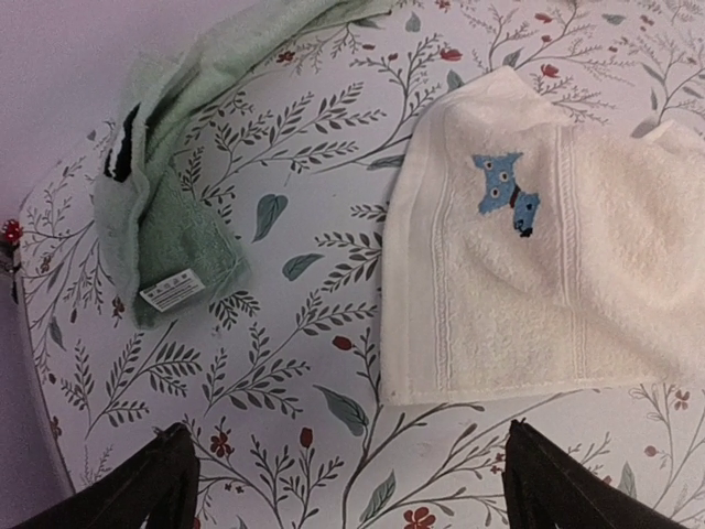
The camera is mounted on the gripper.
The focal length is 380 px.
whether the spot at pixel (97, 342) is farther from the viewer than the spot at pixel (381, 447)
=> yep
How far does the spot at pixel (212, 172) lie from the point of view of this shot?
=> 23.5 cm
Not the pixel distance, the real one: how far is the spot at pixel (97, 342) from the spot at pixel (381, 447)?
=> 19.0 cm
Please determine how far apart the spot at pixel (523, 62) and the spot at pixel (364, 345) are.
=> 22.5 cm
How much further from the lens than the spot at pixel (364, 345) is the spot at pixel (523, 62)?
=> 4.7 cm
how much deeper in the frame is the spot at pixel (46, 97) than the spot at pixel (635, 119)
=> 3.5 cm
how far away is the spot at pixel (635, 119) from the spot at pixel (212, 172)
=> 29.5 cm
